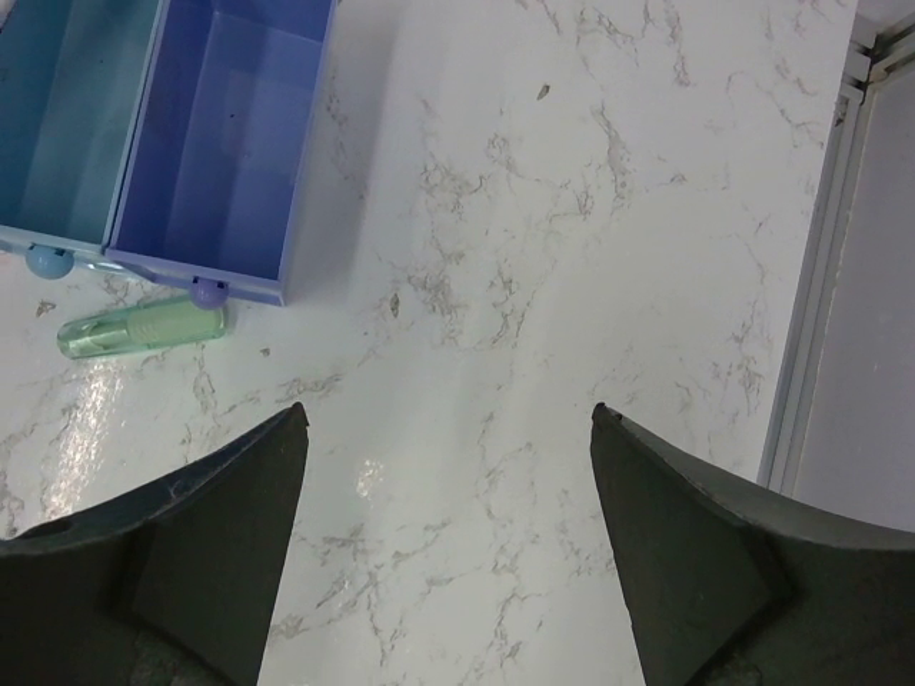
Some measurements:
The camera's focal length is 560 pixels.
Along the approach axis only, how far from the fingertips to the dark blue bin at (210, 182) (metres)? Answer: about 0.198 m
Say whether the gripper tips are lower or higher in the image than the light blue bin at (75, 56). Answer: lower
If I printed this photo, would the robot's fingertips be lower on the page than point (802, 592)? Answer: no
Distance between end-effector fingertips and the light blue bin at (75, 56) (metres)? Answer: about 0.318 m
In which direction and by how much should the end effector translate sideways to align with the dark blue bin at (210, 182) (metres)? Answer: 0.137 m to the left
